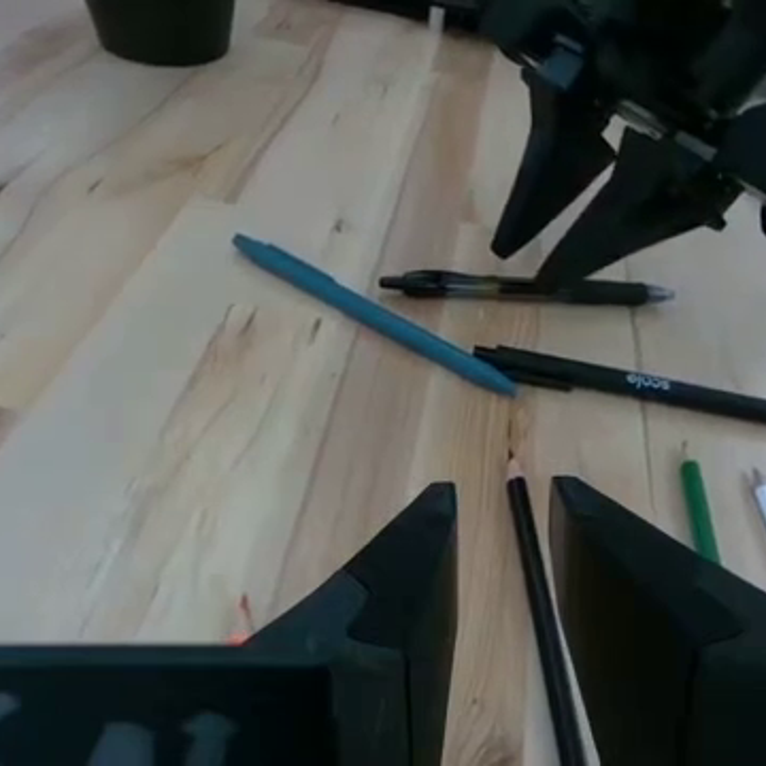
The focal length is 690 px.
Tell me the sideways distance I'd have to cover to line up with the green pencil @ (692, 479). Use mm.
=> 84 mm right
Tell me the sideways distance I'd have to cover to line up with the dark pencil @ (518, 490). Use mm.
=> 18 mm right
Tell me the sideways distance I'd have to cover to line up with the black pen @ (530, 369). Use mm.
=> 28 mm right
Along the gripper's pointing direction, would the green pencil @ (692, 479) lie beyond a 200 mm advance? (yes/no)
=> no
From the camera, how far is the dark pencil @ (518, 490) (mm)?
=> approx. 239 mm
How far off is the black pen @ (530, 369) from whoever took this picture (mm)?
=> approx. 283 mm
